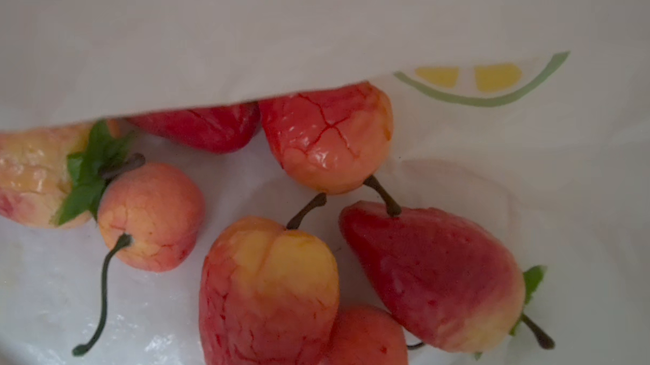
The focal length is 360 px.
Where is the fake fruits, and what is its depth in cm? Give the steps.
Position in the image: (267, 315)
Endpoints: (199, 316), (331, 335)
Size in the image = sqrt((331 - 199)^2 + (335 - 316)^2) = 133 px
Actual size ≈ 4.7 cm
Distance = focal length * actual size / size in the image = 360 * 4.7 / 133 = 12.7 cm
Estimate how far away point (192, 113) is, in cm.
14.9
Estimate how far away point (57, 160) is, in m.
0.130
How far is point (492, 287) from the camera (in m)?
0.129
